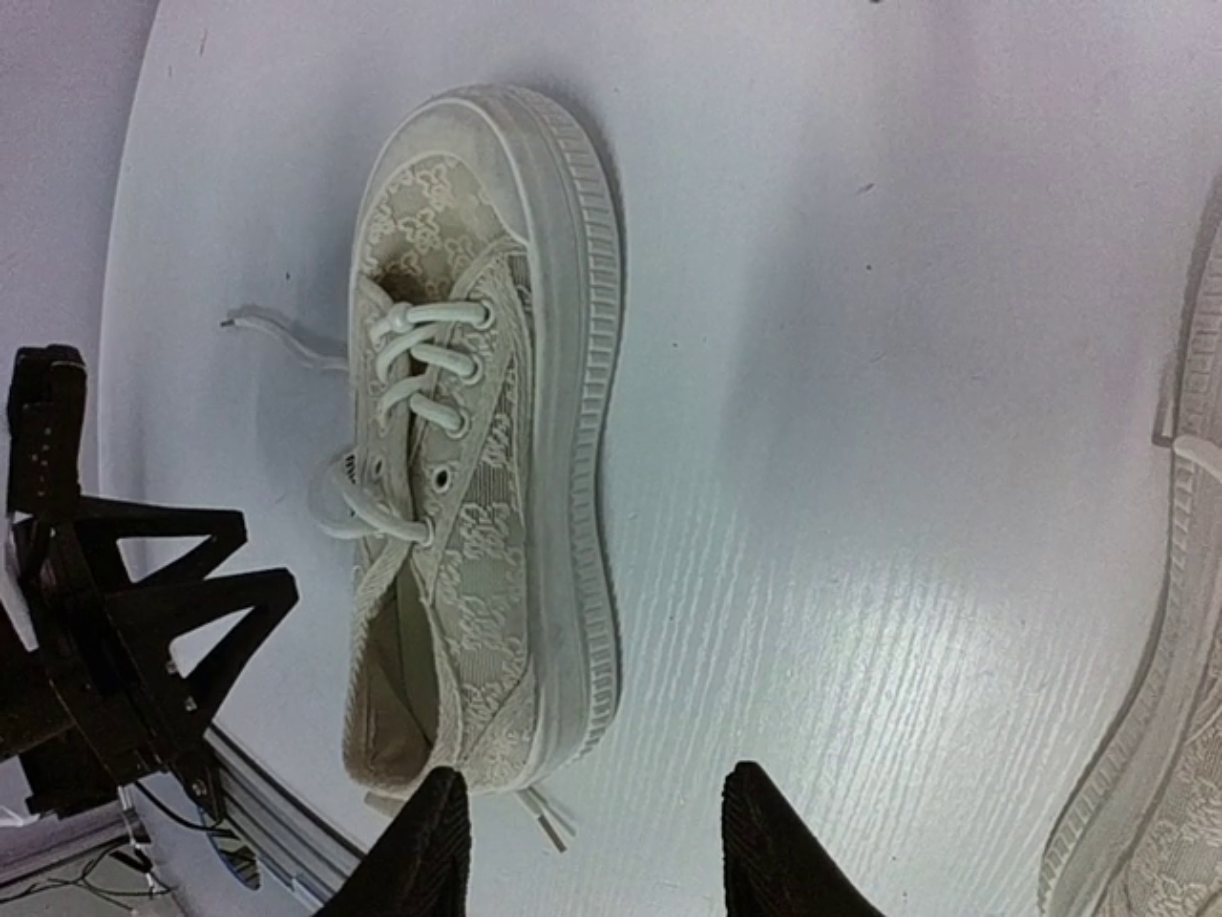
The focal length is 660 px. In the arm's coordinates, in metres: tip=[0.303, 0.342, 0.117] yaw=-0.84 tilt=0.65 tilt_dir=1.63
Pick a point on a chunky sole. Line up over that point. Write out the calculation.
Chunky sole: pixel (1100, 826)
Spot straight below the gripper: (798, 599)
Offset right in the image: about 0.105 m
Offset up in the image: about -0.055 m
Image right, in the arm's axes = (cos(yaw), sin(yaw)) = (cos(-0.84), sin(-0.84)) = (0.667, -0.745)
Image up, in the arm's axes = (-sin(yaw), cos(yaw)) = (0.745, 0.667)
Move = offset right * image right + offset up * image up = 0.105 * (0.667, -0.745) + (-0.055) * (0.745, 0.667) = (0.029, -0.115) m
Target = tip + move = (0.303, 0.342) + (0.029, -0.115) = (0.332, 0.227) m
Distance to move = sqrt(0.029^2 + (-0.115)^2) = 0.119 m
Lined up before moving (within 0.02 m)? 0.119 >= 0.02, so no
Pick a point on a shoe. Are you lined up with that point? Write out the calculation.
Shoe: pixel (485, 253)
Spot straight below the gripper: (798, 599)
Offset right in the image: about -0.080 m
Offset up in the image: about 0.104 m
Image right, in the arm's axes = (cos(yaw), sin(yaw)) = (cos(-0.84), sin(-0.84)) = (0.667, -0.745)
Image up, in the arm's axes = (-sin(yaw), cos(yaw)) = (0.745, 0.667)
Move = offset right * image right + offset up * image up = -0.080 * (0.667, -0.745) + 0.104 * (0.745, 0.667) = (0.024, 0.129) m
Target = tip + move = (0.303, 0.342) + (0.024, 0.129) = (0.327, 0.471) m
Distance to move = sqrt(0.024^2 + 0.129^2) = 0.131 m
Lined up (within 0.02 m)? 0.131 >= 0.02, so no
